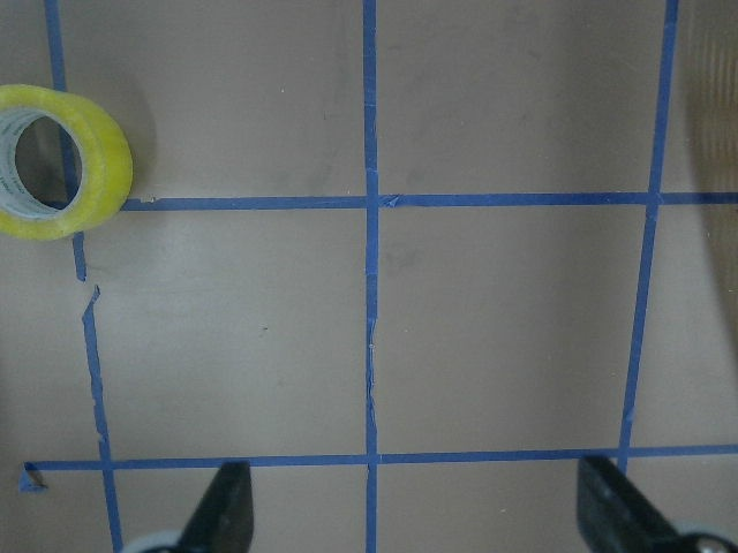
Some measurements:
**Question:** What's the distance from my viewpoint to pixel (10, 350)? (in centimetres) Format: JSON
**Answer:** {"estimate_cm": 46.8}

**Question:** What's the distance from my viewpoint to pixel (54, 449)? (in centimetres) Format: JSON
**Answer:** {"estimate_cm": 49.1}

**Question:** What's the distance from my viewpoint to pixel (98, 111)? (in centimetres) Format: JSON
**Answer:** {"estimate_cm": 41.1}

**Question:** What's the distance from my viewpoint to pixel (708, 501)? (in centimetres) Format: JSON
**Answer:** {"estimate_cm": 52.5}

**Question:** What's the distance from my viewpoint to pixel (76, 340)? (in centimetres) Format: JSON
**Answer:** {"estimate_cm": 46.8}

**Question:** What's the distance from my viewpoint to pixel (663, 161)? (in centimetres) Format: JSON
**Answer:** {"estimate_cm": 44.8}

